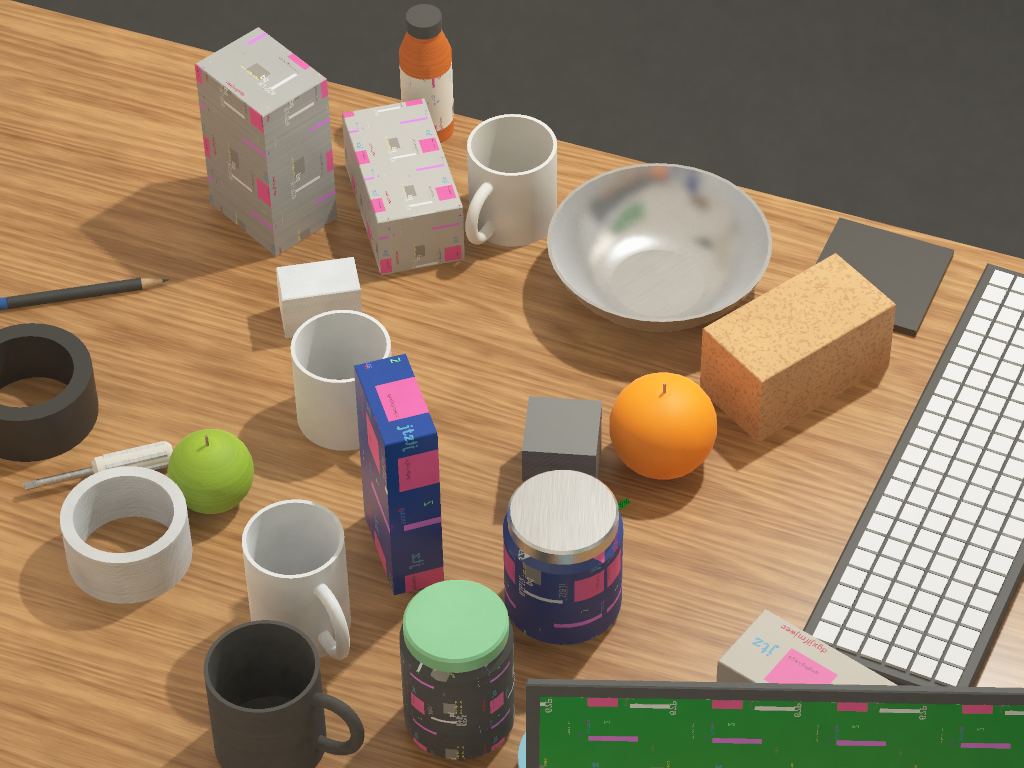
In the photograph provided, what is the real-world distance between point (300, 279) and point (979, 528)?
0.58 meters

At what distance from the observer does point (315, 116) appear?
98.28 inches

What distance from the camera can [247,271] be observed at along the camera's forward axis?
255.4cm

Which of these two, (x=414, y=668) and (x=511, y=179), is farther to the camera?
(x=511, y=179)

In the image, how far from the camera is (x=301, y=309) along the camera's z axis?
2.48 m

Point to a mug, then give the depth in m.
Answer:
(266, 681), 2.239 m

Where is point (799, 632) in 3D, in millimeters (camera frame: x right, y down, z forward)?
(205, 177, 2199)

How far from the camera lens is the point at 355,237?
2.58 m

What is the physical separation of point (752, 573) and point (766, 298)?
0.23 m

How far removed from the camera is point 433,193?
2526mm

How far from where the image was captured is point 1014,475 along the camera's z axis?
7.780ft

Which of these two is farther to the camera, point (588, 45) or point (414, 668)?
point (588, 45)

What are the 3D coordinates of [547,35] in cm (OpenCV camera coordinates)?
(4.2, -41.4, 367.5)

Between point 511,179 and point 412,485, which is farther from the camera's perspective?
point 511,179

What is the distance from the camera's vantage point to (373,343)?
2.42m

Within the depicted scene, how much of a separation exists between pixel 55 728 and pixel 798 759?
1.843ft

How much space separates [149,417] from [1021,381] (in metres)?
0.69

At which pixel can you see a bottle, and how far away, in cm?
[428, 67], 259.0 cm

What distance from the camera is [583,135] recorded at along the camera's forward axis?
355.6 cm
